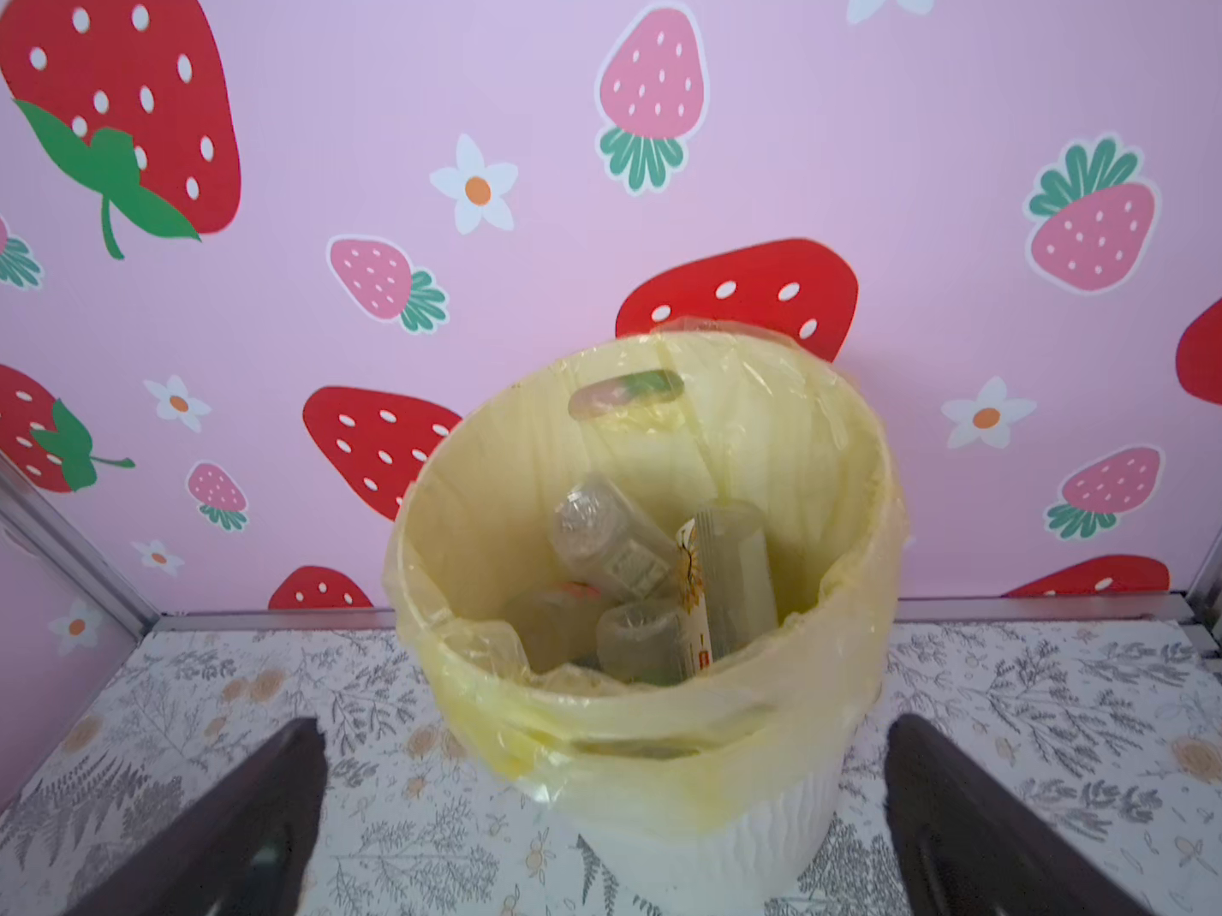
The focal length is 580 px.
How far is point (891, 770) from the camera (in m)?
0.093
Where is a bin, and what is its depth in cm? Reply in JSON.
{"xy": [692, 776], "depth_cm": 23.0}
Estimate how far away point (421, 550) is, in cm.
32.1
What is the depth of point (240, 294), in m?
0.486
